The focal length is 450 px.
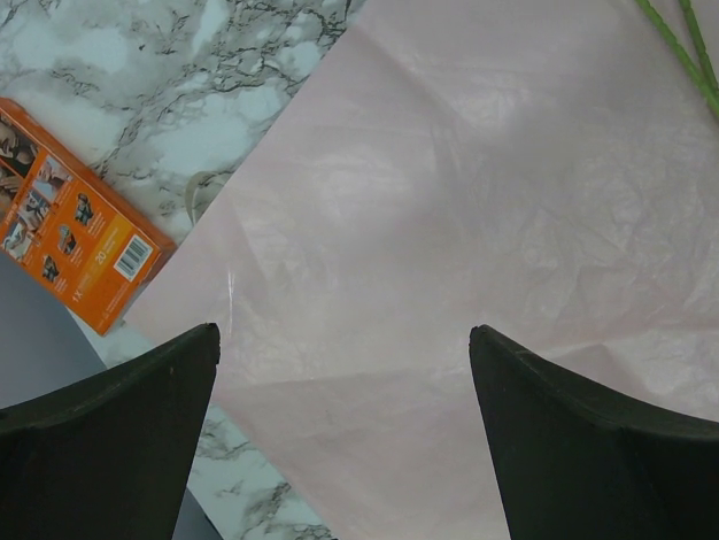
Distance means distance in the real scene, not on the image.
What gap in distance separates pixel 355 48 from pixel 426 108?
2.44 inches

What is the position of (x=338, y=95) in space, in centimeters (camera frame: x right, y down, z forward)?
(-1.4, -11.8, 30.6)

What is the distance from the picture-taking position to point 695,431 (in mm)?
63

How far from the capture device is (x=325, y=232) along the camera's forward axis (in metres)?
0.327

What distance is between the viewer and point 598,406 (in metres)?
0.080

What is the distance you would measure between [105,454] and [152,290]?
271 mm

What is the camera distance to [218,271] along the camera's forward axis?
33.3 centimetres

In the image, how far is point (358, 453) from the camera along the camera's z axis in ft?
1.086

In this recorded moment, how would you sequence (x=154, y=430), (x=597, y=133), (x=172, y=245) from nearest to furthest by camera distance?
(x=154, y=430)
(x=597, y=133)
(x=172, y=245)

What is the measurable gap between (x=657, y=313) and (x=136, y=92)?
0.408 meters

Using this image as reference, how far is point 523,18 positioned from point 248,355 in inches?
11.73

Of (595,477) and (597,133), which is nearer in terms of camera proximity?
(595,477)

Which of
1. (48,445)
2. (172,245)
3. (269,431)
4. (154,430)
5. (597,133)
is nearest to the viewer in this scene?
(48,445)

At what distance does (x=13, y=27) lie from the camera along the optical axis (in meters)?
0.341

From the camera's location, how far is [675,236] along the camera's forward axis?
0.292 m

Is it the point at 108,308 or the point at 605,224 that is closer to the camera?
the point at 605,224

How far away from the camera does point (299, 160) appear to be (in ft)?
1.031

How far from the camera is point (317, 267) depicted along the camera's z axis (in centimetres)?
33.5

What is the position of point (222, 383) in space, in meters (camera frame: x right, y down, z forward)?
(-0.105, 0.087, 0.342)

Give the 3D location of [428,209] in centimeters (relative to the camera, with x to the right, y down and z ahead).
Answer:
(4.8, -4.2, 31.5)

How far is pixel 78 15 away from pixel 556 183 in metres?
0.362

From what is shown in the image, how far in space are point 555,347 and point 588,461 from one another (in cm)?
27.5

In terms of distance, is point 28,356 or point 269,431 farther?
point 28,356
